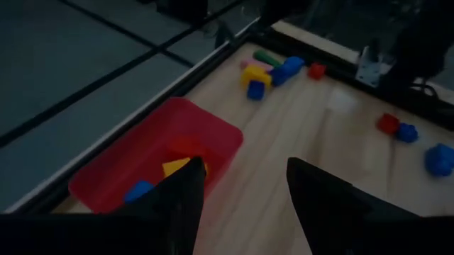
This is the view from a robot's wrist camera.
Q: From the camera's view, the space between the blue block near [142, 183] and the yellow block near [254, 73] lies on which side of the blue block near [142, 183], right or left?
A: right
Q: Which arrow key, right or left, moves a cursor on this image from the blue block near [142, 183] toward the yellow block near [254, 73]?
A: right
